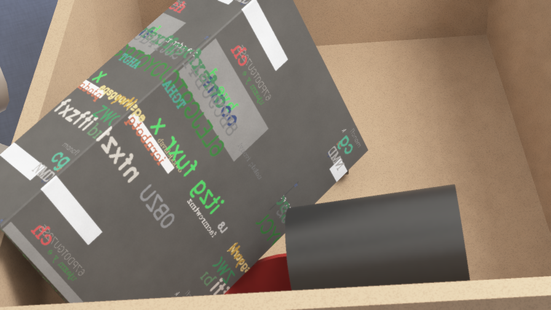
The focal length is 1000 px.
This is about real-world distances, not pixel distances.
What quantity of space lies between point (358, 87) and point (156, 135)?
476mm

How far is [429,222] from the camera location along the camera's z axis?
0.59 meters

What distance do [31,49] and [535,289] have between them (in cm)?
78.4

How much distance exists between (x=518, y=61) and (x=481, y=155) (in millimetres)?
95

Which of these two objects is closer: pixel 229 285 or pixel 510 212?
pixel 229 285

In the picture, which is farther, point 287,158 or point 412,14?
point 412,14

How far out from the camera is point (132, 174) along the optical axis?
0.59 m

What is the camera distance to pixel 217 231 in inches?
25.38

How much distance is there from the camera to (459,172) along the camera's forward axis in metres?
0.92

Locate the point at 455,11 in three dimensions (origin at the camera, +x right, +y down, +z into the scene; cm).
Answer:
(19.4, -15.5, 107.6)

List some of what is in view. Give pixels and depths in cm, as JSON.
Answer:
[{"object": "mug", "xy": [377, 240], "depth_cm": 59.3}]

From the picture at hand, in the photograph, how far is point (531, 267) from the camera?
0.82 metres

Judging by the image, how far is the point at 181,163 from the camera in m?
0.61

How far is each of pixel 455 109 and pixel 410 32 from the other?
13.8 cm

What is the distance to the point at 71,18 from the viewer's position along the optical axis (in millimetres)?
764

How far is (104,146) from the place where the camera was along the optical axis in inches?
22.44

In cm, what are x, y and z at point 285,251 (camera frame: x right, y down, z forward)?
(0.8, 8.2, 85.4)

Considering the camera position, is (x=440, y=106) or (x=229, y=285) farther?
(x=440, y=106)
